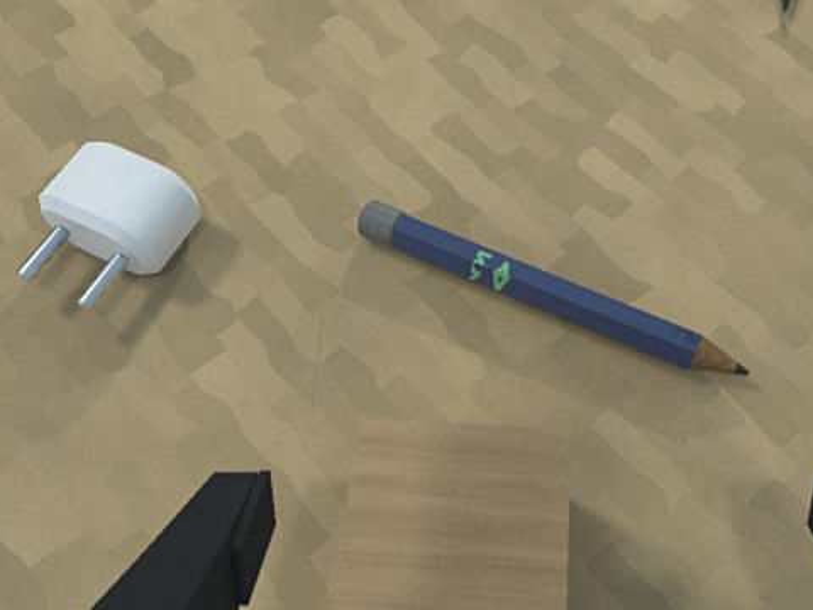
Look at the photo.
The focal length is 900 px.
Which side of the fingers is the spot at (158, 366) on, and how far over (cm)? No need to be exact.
Something like 9cm left.

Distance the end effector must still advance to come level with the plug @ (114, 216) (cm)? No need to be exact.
Something like 10cm.

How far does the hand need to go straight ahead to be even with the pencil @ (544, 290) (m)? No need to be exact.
About 0.10m along the axis.

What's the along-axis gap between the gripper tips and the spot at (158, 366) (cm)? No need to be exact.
Around 9cm to go.

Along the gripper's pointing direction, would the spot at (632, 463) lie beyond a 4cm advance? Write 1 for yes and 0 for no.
1

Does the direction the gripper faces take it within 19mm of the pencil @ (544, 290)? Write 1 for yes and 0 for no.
1

